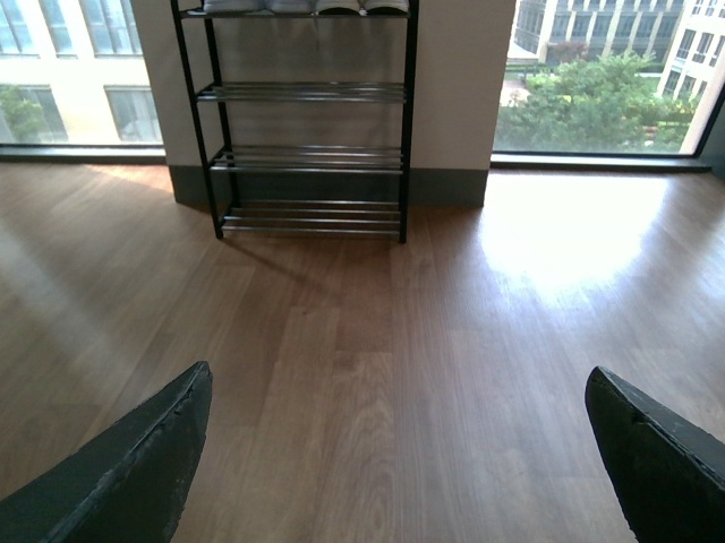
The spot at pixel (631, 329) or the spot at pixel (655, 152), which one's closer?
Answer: spot at pixel (631, 329)
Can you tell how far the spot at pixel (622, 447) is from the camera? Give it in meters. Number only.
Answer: 0.085
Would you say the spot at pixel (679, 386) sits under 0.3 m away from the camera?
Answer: nope
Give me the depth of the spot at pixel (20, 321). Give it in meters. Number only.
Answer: 0.891
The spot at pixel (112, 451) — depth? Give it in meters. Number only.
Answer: 0.069
